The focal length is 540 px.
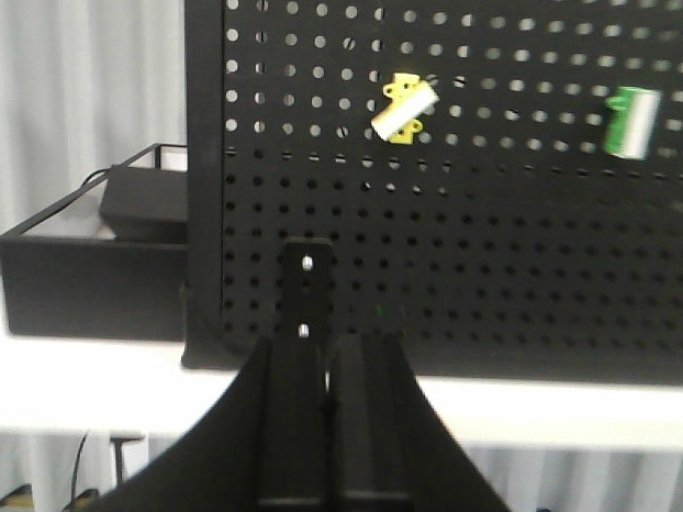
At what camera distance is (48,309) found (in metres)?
0.368

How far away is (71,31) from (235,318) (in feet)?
2.811

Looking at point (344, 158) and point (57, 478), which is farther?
point (57, 478)

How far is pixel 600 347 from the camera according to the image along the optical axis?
0.369 meters

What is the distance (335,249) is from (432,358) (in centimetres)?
10.0

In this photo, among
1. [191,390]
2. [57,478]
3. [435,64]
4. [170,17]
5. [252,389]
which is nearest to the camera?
[252,389]

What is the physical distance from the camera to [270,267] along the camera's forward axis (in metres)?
0.335

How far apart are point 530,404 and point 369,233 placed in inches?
6.09

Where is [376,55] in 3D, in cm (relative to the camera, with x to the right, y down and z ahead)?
(1.9, -11.1, 29.6)

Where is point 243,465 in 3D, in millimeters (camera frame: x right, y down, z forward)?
(-13, 27, 72)

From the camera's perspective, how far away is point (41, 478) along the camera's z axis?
1.189 metres

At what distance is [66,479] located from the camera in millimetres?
1219

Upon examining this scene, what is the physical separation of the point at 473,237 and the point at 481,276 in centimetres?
2.7

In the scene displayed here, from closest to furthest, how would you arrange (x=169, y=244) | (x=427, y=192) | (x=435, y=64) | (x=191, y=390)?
(x=435, y=64), (x=427, y=192), (x=191, y=390), (x=169, y=244)

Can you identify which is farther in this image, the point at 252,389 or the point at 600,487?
the point at 600,487

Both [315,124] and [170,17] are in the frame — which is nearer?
[315,124]

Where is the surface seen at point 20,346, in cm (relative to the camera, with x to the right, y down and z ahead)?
(-21.8, 6.1, 36.7)

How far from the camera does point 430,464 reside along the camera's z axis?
7.6 cm

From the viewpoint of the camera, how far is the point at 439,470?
2.93 inches

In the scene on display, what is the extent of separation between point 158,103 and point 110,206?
2.443 ft

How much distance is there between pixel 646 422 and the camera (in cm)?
36.3

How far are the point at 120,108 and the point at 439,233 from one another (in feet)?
2.855

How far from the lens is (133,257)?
0.361 metres
